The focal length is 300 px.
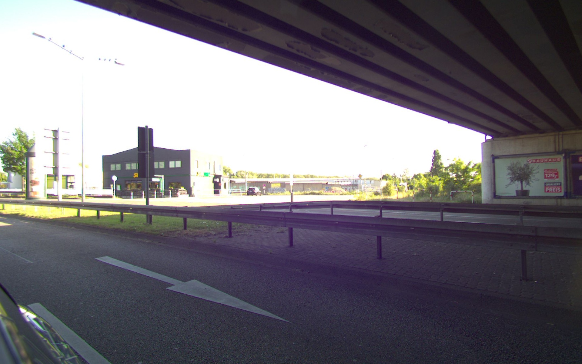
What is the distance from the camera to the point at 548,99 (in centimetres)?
1298

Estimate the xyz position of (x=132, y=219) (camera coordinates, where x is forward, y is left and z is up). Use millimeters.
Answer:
(13045, 6646, -1605)

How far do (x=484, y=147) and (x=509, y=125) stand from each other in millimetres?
1945

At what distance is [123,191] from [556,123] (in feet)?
170

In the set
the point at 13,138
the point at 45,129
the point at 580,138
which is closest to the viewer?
the point at 580,138

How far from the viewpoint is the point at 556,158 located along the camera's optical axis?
18.9 m

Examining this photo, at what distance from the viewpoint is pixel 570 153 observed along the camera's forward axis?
60.6 feet

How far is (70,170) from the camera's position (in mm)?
21670

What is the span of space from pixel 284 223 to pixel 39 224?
12.8m

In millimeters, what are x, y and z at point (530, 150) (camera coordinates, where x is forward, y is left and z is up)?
(19816, -15996, 1929)

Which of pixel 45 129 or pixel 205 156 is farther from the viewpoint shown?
pixel 205 156

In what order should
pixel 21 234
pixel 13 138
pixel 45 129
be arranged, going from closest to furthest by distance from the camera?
pixel 21 234
pixel 45 129
pixel 13 138

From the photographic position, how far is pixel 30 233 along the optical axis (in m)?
10.6

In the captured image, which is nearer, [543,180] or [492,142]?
[543,180]

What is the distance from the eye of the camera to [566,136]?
18.7m

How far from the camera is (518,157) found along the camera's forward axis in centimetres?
2017

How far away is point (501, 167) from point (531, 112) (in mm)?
6486

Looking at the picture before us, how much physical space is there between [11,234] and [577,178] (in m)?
28.3

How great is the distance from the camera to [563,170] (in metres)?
18.7

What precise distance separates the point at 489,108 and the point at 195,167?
4287 centimetres

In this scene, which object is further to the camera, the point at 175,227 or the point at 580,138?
the point at 580,138

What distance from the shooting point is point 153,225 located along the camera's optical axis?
10752 millimetres

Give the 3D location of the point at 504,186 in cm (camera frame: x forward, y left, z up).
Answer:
(2065, -1487, -35)
